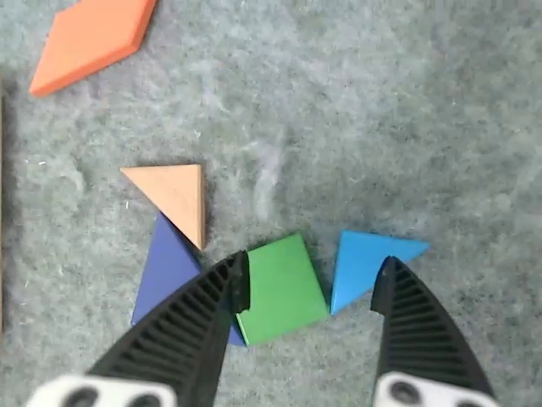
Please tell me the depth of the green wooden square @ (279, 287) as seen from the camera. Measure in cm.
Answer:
About 16 cm.
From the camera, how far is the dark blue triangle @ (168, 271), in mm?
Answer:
About 163 mm.
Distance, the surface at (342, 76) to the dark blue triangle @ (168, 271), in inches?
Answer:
About 4 in.
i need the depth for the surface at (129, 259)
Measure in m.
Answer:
About 0.17 m.
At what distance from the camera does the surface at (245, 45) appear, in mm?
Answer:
About 171 mm.
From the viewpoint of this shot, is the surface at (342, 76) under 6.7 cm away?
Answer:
No.
